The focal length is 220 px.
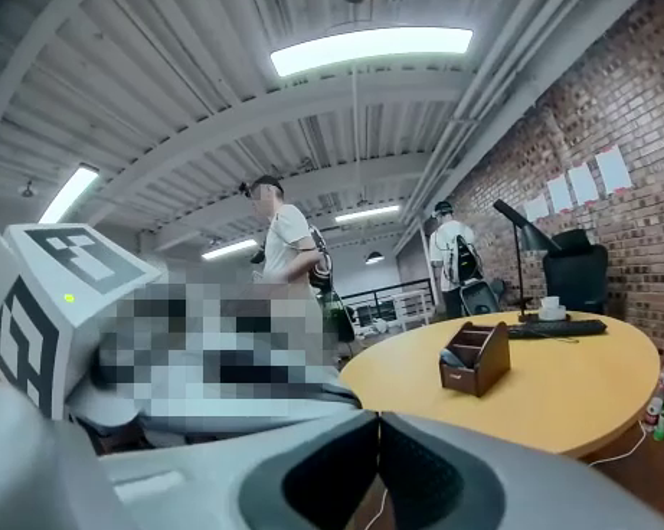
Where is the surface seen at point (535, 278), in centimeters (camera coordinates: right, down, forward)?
(211.9, 6.1, 168.2)

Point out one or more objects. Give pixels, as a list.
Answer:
- box (476, 357)

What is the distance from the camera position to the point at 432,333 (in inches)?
34.79

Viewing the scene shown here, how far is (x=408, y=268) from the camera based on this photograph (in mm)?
4777

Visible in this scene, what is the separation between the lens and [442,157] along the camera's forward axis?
269.1 cm

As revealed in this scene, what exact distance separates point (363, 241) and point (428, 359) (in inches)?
186.06

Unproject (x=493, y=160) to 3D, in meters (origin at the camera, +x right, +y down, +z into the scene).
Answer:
(1.840, -1.351, 2.093)

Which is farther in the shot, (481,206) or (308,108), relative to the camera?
(481,206)

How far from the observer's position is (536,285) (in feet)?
5.46

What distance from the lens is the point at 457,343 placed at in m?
0.43

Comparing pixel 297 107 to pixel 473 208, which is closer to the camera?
pixel 297 107

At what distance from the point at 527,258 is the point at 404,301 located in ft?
9.54

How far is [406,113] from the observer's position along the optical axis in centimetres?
235.5

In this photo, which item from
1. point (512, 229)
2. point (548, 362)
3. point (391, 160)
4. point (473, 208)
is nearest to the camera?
point (548, 362)

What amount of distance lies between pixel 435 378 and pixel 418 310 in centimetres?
430.1

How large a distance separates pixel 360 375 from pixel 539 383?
0.50 meters

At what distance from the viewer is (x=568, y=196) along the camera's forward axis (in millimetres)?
1137

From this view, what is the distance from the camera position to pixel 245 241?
4.27 meters
